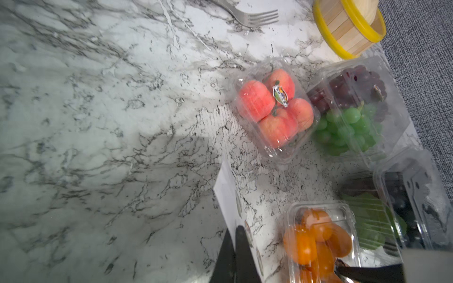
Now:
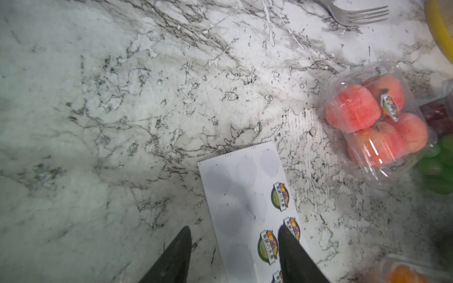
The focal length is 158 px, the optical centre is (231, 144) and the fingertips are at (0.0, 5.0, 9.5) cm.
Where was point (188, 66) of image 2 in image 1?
[76, 78]
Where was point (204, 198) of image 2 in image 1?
[116, 214]
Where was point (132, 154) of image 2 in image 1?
[6, 190]
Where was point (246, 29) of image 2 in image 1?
[145, 34]
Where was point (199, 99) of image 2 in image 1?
[94, 112]
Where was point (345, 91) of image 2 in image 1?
[242, 87]
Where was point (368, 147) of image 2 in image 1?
[268, 131]
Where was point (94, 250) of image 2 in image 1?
out of view
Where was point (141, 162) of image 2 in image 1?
[22, 196]
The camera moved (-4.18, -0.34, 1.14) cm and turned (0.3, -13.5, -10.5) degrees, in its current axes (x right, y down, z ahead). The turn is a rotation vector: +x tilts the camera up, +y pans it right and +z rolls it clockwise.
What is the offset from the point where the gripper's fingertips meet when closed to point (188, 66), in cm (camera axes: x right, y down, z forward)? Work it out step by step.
Same point in image 1: (76, 78)
Lens distortion: small
Corrected for the turn = (76, 78) rotated by (-0.3, 13.5, 10.5) degrees = (148, 70)
Disparity in x = 148 - 188 = -40 px
Pixels from centre = 148 - 231 = -83 px
Depth = (focal length * move right - pixels from centre * move ahead) / disparity = (158 * (-4.18) - (-83) * 1.14) / (-40) = (-660.44 - (-94.62)) / (-40) = -565.82 / (-40) = 14.1 cm
Right of the camera ~ -3.8 cm
Down from the camera ~ -6.5 cm
From the fingertips = (right, down, depth) - fingertips = (-3.8, -6.5, 14.1) - (0.0, 5.0, 9.5) = (-3.8, -11.5, 4.6) cm
Would the fingertips close on that exact spot? no
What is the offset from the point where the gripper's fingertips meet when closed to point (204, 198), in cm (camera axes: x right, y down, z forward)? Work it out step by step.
Same point in image 1: (116, 214)
Lens distortion: small
Corrected for the turn = (116, 214) rotated by (-0.3, 13.5, 10.5) degrees = (156, 190)
Disparity in x = 156 - 204 = -48 px
Pixels from centre = 156 - 231 = -75 px
Depth = (focal length * move right - pixels from centre * move ahead) / disparity = (158 * (-4.18) - (-75) * 1.14) / (-48) = (-660.44 - (-85.5)) / (-48) = -574.94 / (-48) = 12.0 cm
Right of the camera ~ -2.0 cm
Down from the camera ~ 3.8 cm
From the fingertips = (right, down, depth) - fingertips = (-2.0, 3.8, 12.0) - (0.0, 5.0, 9.5) = (-2.0, -1.2, 2.5) cm
Would the fingertips close on that exact spot? no
